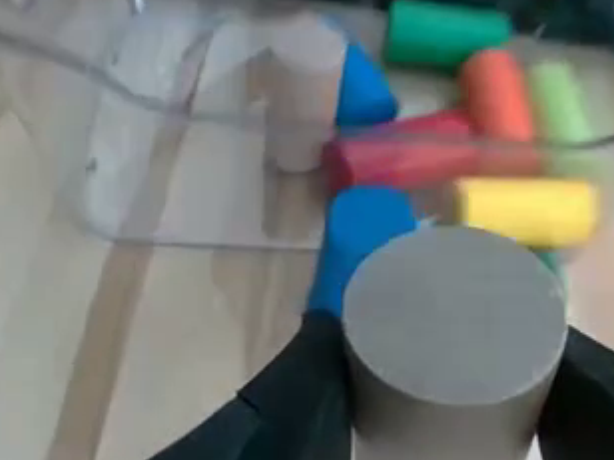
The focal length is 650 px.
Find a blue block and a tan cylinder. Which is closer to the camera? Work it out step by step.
Blue block: pixel (369, 210), depth ≈ 21.4 cm
Tan cylinder: pixel (455, 315), depth ≈ 8.5 cm
Comparison: 8.5 < 21.4
Closer to the camera: tan cylinder
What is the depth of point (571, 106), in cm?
30.8
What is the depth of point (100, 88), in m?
0.302
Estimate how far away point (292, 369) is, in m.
0.083
